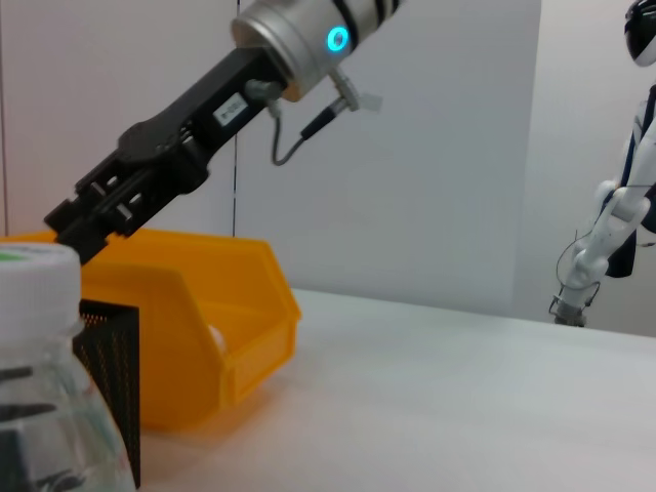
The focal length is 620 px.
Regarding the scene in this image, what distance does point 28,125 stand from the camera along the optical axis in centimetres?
55.2

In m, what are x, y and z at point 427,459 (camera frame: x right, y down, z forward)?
(0.072, 0.142, 0.423)

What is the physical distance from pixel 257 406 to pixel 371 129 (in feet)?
1.52

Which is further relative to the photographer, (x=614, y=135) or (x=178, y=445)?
(x=614, y=135)

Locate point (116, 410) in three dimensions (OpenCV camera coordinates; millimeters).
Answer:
(-111, 88, 342)

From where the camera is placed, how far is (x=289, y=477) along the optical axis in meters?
0.39

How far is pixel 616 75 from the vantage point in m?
2.31

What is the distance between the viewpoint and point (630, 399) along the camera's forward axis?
542mm

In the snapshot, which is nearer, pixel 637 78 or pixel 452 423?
pixel 452 423

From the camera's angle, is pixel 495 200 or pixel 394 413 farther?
pixel 495 200

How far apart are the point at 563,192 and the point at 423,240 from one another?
1797mm

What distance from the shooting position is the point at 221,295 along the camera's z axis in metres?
0.55

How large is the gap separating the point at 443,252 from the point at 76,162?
46.5 centimetres

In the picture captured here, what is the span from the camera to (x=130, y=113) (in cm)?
68.1

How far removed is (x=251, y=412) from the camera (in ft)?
1.58

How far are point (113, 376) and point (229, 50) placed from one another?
62.6cm

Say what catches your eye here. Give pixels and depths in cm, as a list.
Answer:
- trash can [206,328]: 40.8 cm
- bottle [31,390]: 14.3 cm
- pen holder [108,380]: 33.3 cm

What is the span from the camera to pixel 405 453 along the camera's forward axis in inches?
16.91
